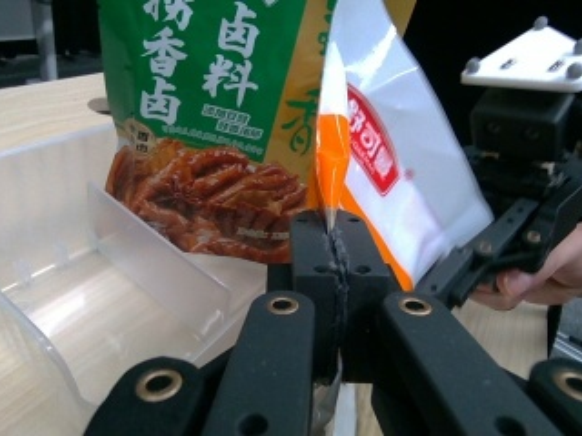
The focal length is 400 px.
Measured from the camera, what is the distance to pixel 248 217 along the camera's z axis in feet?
0.93

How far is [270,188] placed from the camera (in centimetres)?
26.6

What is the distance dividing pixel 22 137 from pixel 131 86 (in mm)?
219

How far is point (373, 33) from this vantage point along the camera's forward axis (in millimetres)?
147

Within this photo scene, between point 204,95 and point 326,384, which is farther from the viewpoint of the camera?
point 204,95

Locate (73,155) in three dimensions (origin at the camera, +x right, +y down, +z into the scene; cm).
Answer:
(-13.8, -4.0, 24.9)

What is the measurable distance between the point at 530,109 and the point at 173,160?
0.674 ft

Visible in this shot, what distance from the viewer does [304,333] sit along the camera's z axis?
0.209 feet

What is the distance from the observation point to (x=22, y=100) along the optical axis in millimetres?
421

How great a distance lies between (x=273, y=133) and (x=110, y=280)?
0.504ft

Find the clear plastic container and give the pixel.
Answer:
[4, 226]

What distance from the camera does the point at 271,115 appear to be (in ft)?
0.76

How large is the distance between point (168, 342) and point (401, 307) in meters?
0.21

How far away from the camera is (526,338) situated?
0.34 m

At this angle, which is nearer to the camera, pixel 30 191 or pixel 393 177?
pixel 393 177

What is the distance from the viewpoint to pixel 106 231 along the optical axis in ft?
0.90

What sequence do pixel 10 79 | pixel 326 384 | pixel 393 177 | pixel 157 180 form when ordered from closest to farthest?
1. pixel 326 384
2. pixel 393 177
3. pixel 157 180
4. pixel 10 79

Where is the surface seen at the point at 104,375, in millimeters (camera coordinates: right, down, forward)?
(-107, 90, 224)
